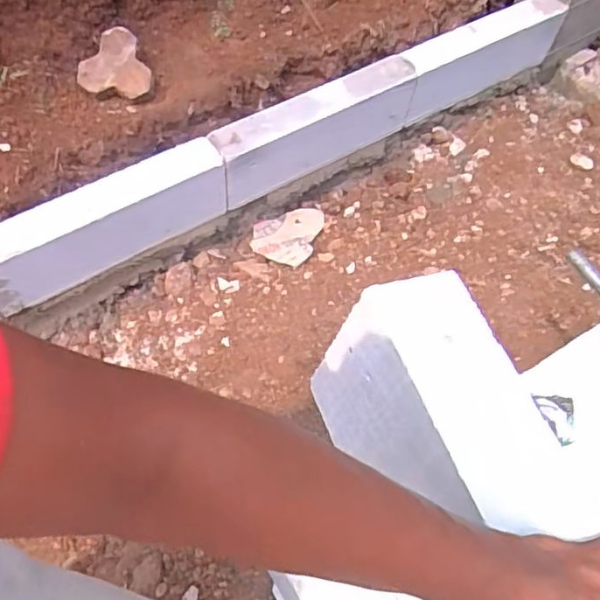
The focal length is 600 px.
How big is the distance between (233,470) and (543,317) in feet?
3.690

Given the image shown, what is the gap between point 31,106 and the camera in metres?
1.511

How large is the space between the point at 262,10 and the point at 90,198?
71.7 centimetres

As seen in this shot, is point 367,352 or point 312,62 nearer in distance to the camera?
point 367,352

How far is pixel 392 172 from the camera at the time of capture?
1.639 meters

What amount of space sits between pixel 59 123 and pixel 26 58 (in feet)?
0.567

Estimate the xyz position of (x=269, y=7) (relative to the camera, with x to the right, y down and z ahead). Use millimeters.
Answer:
(-80, -777, 1595)

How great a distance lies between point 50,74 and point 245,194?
1.973ft

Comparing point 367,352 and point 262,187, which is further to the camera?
point 262,187

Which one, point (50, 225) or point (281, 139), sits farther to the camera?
point (281, 139)

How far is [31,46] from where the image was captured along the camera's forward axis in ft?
4.907

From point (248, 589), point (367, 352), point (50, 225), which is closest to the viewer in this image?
point (367, 352)

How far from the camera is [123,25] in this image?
5.054ft

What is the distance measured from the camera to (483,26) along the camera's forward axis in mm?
1607

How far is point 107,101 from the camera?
1528 mm

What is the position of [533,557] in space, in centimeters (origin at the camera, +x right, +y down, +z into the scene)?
(14.4, 15.9, 37.8)

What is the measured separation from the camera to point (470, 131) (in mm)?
1767

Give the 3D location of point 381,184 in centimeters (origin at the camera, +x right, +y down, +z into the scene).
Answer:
(22.0, -31.3, 163.2)

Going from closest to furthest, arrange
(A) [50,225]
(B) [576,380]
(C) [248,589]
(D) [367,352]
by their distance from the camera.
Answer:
(D) [367,352] → (B) [576,380] → (C) [248,589] → (A) [50,225]

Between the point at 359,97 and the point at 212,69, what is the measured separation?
41.5 cm

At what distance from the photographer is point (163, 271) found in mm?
1472

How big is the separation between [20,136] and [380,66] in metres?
0.916

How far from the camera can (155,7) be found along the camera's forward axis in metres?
1.525
